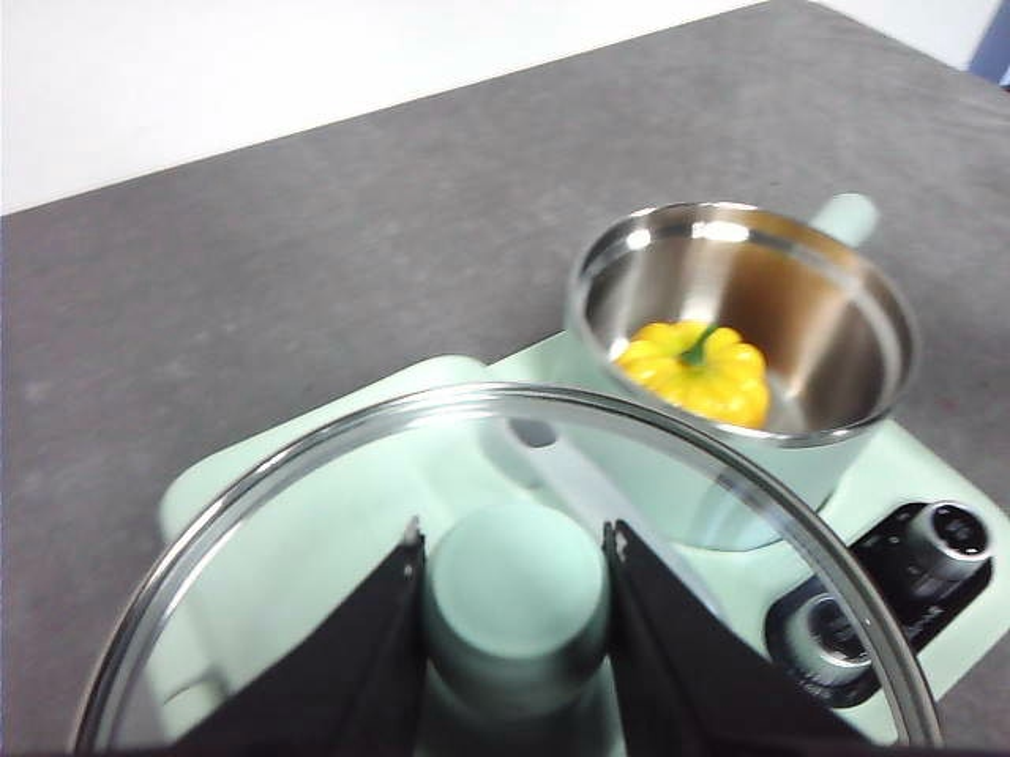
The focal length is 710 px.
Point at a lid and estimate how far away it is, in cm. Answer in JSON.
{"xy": [447, 559], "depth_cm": 11.0}
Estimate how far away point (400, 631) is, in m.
0.10
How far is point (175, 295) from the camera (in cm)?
51.8
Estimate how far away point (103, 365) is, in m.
0.47
